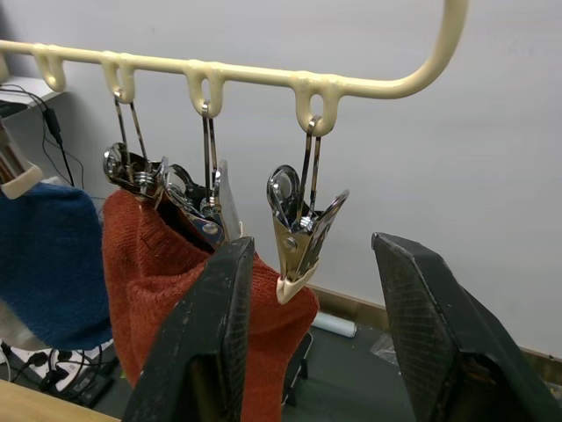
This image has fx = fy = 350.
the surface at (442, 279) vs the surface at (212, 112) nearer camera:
the surface at (442, 279)
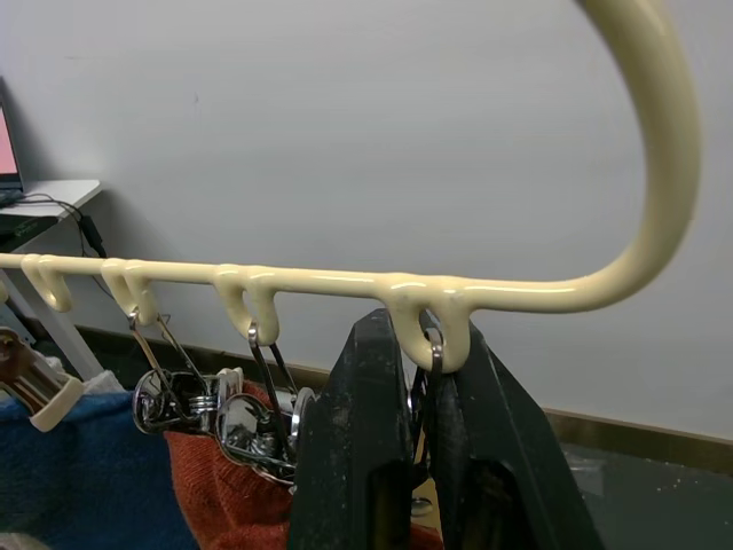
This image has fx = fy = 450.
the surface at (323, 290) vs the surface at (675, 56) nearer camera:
the surface at (675, 56)
